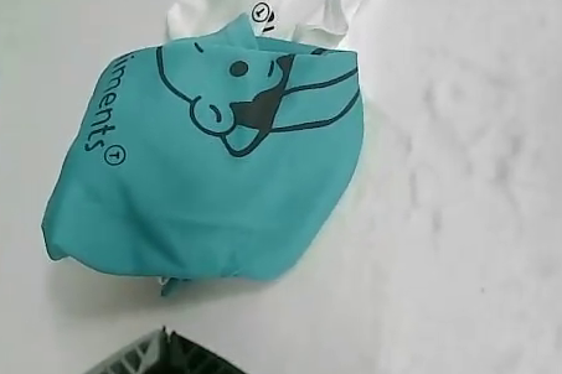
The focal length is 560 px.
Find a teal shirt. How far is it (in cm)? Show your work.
Location: (212, 182)
Edges: (85, 114), (337, 203)
Span in pixels = sqrt((337 - 85)^2 + (203 - 114)^2) = 267 px
Physical span ≈ 15.4 cm
Distance = focal length * physical span / span in pixels = 560 * 15.4 / 267 = 32.3 cm
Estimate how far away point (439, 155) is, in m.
0.28
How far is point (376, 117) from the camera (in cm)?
29.8
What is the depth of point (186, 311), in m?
0.33
